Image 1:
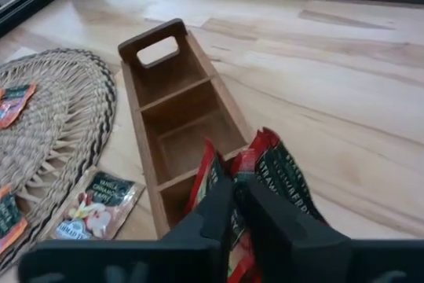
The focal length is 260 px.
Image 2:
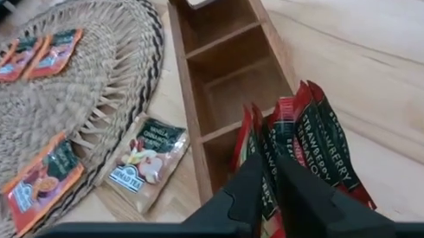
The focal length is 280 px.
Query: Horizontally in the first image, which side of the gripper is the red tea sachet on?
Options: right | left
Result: left
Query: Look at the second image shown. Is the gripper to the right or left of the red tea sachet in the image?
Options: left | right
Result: right
